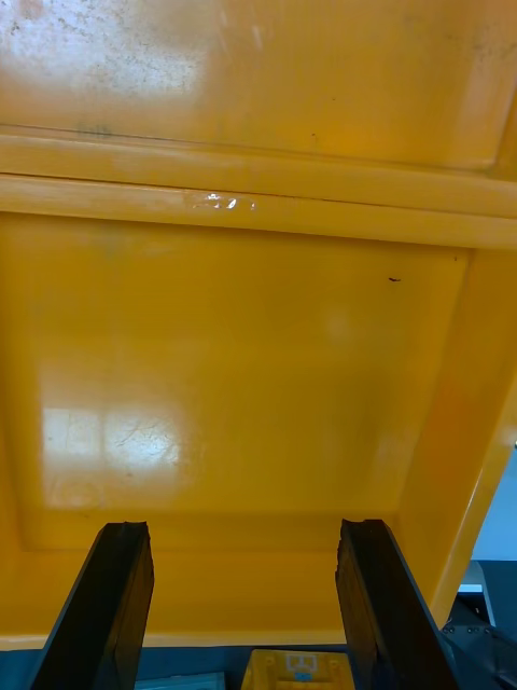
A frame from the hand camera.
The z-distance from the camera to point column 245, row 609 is 12.3 in.
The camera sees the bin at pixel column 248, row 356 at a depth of 11.1 in.
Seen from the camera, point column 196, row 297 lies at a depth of 10.4 in.
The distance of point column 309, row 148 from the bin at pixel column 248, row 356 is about 5.2 in.
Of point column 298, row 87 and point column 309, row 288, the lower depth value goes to point column 298, row 87.
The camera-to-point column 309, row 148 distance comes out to 9.2 in.
